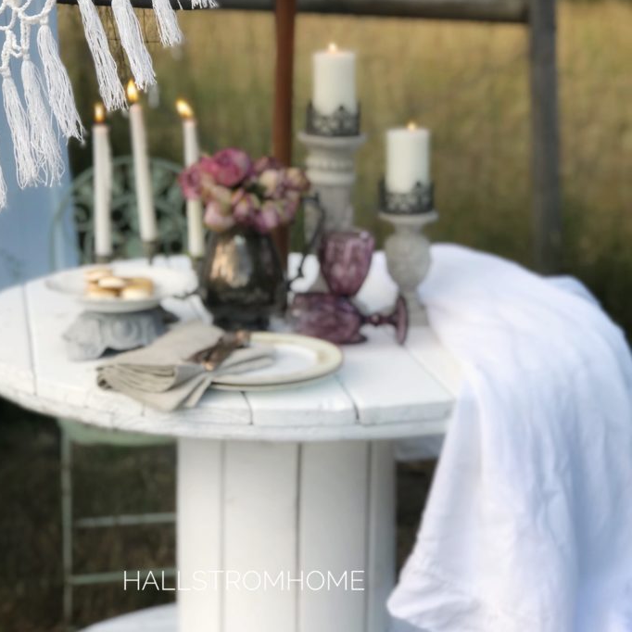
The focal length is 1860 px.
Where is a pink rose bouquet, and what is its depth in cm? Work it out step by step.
Location: (244, 191)
Edges: (180, 182), (301, 197)
Size in the image = sqrt((301 - 180)^2 + (197 - 182)^2) = 122 px
Physical size ≈ 18.5 cm
Depth = focal length * physical size / size in the image = 1860 * 18.5 / 122 = 282.0 cm
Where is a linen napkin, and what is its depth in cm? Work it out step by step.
Location: (175, 367)
Edges: (98, 383), (272, 352)
Size in the image = sqrt((272 - 98)^2 + (383 - 352)^2) = 177 px
Physical size ≈ 25.0 cm
Depth = focal length * physical size / size in the image = 1860 * 25.0 / 177 = 262.7 cm
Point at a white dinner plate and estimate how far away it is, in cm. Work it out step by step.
Location: (285, 362)
Edges: (213, 384), (339, 348)
Size in the image = sqrt((339 - 213)^2 + (384 - 348)^2) = 131 px
Physical size ≈ 18.9 cm
Depth = focal length * physical size / size in the image = 1860 * 18.9 / 131 = 268.4 cm
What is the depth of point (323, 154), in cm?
298.6
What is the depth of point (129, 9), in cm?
195.8
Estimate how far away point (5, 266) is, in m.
3.565
